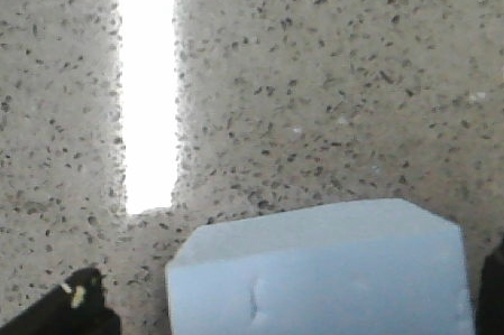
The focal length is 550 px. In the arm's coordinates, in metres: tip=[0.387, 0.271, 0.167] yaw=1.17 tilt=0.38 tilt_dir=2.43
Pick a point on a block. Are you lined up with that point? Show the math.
Block: at (321, 320)
Going straight down, the gripper lands at: (298, 305)
Gap right in the picture ≈ 0.004 m
Gap up in the picture ≈ -0.001 m
Picture right, in the arm's axes = (cos(yaw), sin(yaw)) = (cos(1.17), sin(1.17)) = (0.390, 0.921)
Picture up, in the arm's axes = (-sin(yaw), cos(yaw)) = (-0.921, 0.390)
Move = gap right · picture right + gap up · picture up = 0.004 · (0.390, 0.921) + (-0.001) · (-0.921, 0.390) = (0.002, 0.003) m
Target = tip + move = (0.387, 0.271) + (0.002, 0.003) = (0.389, 0.274) m
Length of the move = √(0.002² + 0.003²) = 0.004 m
Lined up (within 0.02 m)? 0.004 < 0.02, so yes
